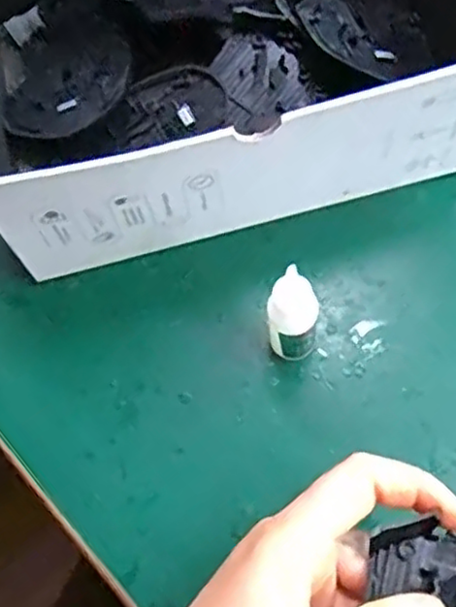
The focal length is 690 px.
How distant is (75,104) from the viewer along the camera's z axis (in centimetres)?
37.0

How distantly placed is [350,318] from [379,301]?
18 mm

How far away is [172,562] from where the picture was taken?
0.30 m

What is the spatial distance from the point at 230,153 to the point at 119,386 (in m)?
0.13

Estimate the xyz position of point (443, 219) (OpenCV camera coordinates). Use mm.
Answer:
(113, -44, 356)

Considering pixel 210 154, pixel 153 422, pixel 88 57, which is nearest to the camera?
pixel 210 154

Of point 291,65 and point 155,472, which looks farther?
point 291,65

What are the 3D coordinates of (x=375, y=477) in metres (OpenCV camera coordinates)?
(0.054, 0.063, 0.248)

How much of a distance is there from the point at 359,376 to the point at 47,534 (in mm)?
833

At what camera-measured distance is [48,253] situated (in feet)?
1.11

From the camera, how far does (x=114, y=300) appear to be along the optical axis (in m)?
0.36

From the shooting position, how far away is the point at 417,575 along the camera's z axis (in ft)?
0.81

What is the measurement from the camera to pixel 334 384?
329 millimetres

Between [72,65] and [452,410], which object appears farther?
[72,65]

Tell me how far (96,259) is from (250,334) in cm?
8.8

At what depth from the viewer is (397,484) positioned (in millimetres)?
248

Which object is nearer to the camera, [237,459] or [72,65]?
[237,459]

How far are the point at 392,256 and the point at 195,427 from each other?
0.431 ft

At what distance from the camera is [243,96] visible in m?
0.36

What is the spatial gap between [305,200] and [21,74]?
189 millimetres

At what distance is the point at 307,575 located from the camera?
0.23 metres

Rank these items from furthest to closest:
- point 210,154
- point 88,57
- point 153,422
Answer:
point 88,57 > point 153,422 > point 210,154

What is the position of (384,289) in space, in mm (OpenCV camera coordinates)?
(79, -7, 343)
